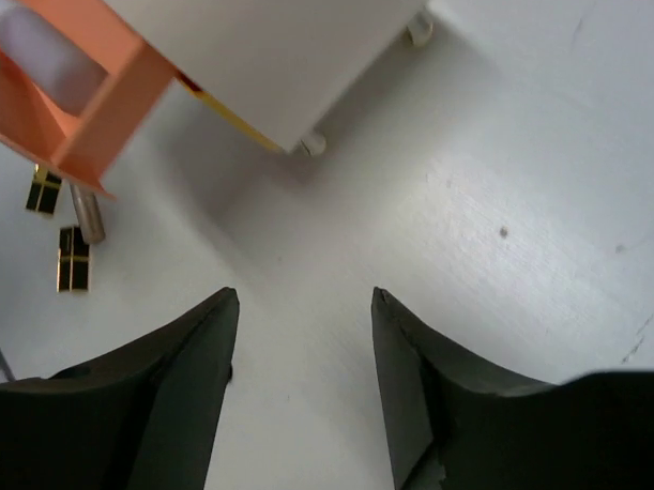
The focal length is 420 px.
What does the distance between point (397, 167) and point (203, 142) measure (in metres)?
0.207

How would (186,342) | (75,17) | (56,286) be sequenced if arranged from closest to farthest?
1. (186,342)
2. (75,17)
3. (56,286)

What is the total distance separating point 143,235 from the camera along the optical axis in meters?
0.446

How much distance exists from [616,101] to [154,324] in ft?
1.449

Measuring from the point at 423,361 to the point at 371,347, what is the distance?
10.26 inches

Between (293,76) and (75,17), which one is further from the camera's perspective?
(75,17)

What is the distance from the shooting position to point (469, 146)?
0.331 meters

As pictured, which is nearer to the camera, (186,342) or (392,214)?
(186,342)

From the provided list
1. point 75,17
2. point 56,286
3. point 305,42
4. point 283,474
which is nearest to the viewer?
point 305,42

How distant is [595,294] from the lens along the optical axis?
0.286 meters

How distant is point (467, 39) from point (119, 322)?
43.2 centimetres

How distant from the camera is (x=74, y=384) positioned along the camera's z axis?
0.210ft

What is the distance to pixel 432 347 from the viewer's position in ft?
0.305

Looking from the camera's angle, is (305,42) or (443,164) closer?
(305,42)

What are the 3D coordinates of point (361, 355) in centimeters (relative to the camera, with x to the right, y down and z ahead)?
(2.8, 9.0, 34.0)

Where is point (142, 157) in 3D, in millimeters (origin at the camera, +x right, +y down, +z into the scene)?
(-205, -97, 462)

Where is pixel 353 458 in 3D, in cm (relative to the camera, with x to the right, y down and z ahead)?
(2.1, 17.0, 33.0)

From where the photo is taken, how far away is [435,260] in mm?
329

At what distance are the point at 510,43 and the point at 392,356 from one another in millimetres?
314

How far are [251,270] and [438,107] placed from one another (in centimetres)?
21.6

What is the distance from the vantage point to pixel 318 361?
0.353 meters

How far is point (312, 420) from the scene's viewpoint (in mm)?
348

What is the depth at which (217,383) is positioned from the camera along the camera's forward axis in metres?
0.124
